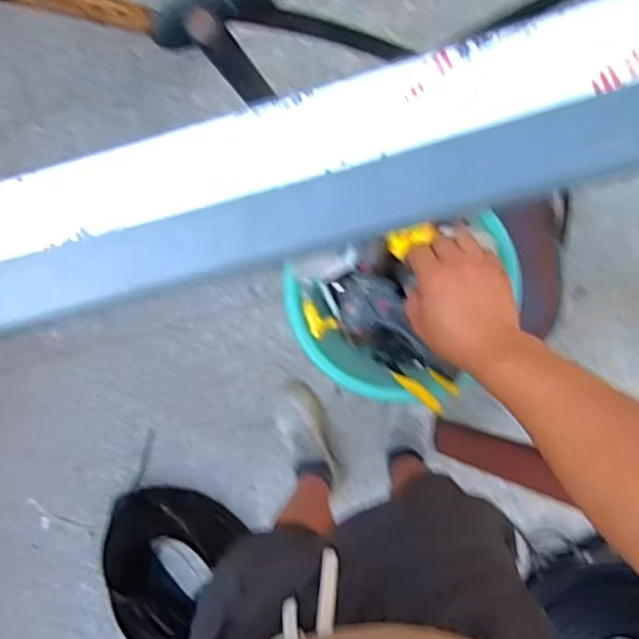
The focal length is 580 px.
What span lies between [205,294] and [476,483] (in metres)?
0.789

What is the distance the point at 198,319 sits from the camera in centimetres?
141.4

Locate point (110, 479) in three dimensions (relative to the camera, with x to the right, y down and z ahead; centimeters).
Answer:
(-53.3, 40.8, 147.3)

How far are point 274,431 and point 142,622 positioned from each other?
563 millimetres

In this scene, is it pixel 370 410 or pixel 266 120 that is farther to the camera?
pixel 370 410

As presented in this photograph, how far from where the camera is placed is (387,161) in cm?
19.8

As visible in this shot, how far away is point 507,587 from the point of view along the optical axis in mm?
638

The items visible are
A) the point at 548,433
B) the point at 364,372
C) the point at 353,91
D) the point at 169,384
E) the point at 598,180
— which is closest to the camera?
the point at 353,91

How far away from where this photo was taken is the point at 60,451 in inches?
58.80

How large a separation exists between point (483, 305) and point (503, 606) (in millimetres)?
330

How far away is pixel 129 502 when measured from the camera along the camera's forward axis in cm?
144.9

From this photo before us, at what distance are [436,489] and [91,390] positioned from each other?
976mm

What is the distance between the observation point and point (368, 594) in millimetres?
615

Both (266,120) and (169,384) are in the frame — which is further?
(169,384)

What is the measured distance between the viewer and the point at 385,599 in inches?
23.86

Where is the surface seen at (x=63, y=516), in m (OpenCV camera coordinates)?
(-0.661, 0.507, 1.491)

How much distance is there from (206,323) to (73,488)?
56.1cm

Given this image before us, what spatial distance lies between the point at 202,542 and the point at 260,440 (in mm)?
267

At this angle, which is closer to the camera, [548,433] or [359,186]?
[359,186]

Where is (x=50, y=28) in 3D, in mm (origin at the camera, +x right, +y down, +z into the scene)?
(-650, -703, 1397)

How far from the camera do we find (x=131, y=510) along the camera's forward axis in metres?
1.446

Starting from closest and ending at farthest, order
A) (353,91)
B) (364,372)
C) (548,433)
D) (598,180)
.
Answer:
(353,91) → (548,433) → (364,372) → (598,180)

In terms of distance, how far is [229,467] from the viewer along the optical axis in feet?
4.693
